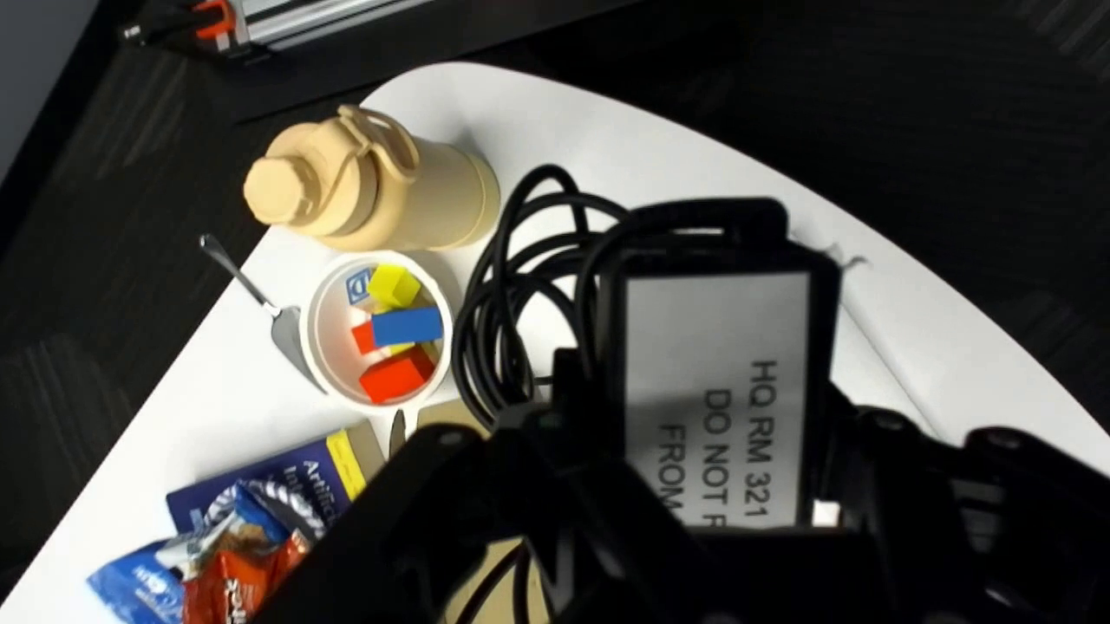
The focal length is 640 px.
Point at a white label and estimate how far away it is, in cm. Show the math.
Pixel: (718, 326)
Endpoints: (625, 396), (804, 401)
Span in the image = √((804 − 625)² + (401 − 396)²) = 179 px
True span ≈ 3.8 cm
Depth = focal length × true span / span in the image = 640 × 3.8 / 179 = 13.6 cm
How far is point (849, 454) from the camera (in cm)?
12.2
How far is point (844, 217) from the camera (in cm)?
53.6
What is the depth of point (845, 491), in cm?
12.4
